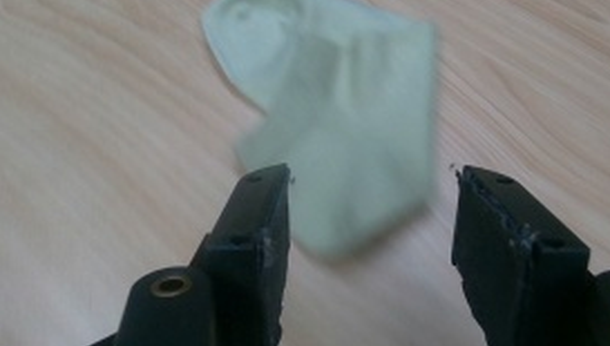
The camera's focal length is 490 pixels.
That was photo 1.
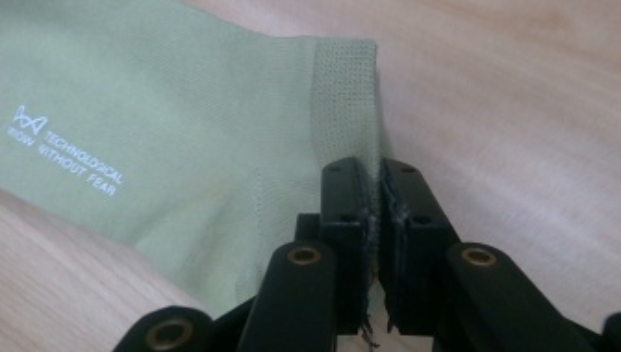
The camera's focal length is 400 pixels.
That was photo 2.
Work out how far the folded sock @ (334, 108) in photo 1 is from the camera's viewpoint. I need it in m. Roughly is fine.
0.20
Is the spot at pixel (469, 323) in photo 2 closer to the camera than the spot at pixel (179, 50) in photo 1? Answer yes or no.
yes
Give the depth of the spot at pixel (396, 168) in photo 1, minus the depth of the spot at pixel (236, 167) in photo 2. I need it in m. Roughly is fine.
0.08
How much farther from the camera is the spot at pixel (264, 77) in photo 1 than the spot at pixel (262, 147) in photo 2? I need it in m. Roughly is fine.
0.10
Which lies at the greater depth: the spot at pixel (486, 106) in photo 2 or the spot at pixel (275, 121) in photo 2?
spot at pixel (486, 106) in photo 2
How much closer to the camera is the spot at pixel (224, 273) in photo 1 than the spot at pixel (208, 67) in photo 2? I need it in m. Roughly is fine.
0.04
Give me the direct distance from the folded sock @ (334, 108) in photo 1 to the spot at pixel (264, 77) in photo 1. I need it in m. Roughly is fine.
0.03
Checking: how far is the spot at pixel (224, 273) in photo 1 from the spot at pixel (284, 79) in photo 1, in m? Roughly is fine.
0.15
